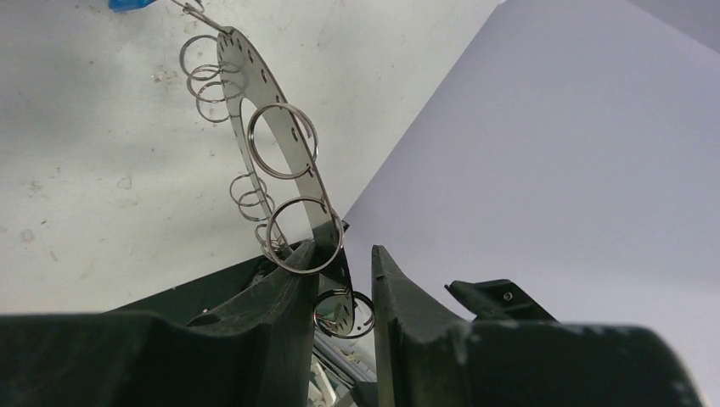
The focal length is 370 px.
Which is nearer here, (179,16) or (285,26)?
(179,16)

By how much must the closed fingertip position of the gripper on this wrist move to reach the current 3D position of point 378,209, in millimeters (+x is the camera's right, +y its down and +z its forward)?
(57, -13, 782)

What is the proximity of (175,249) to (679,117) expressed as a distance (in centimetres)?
92.8

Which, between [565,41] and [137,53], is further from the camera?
[565,41]

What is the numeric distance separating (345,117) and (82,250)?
0.325m

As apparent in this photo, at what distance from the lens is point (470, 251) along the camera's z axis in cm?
86.9

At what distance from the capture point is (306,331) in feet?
0.365

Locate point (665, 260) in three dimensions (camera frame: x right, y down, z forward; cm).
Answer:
(63.5, 10.9, 75.0)

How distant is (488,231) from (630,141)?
34.0 cm

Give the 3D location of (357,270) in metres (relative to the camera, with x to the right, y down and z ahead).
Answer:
(-0.002, 0.162, 0.961)

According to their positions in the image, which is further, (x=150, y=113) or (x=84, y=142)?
(x=150, y=113)

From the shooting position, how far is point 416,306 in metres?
0.082

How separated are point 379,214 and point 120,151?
73.8 cm

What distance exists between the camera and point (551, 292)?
821mm

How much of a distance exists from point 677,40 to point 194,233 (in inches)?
37.07

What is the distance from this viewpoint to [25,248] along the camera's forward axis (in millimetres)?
214

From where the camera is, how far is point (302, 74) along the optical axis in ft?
1.092

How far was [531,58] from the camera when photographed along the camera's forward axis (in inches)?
31.51

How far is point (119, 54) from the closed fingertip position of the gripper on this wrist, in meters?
0.154

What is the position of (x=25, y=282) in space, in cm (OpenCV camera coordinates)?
(-21.0, 4.7, 23.0)

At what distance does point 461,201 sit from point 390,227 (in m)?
0.183

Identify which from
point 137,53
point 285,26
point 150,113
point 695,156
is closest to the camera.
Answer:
point 137,53

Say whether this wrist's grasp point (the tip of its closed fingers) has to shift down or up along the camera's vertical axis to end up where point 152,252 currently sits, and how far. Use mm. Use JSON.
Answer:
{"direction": "down", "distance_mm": 22}

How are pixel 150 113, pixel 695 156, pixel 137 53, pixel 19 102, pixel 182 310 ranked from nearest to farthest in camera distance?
pixel 19 102 → pixel 137 53 → pixel 150 113 → pixel 182 310 → pixel 695 156

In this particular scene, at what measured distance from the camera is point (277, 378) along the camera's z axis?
0.242 ft

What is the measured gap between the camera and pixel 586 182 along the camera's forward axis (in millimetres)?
785

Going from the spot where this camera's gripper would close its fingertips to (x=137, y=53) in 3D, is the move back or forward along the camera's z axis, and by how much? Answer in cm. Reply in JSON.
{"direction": "forward", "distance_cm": 4.2}
